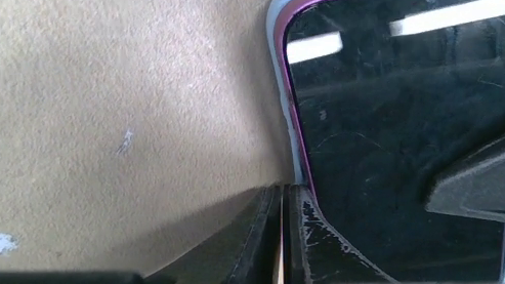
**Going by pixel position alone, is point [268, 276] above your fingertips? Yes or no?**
no

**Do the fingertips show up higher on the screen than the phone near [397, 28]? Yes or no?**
no

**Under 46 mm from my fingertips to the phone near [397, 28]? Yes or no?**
no

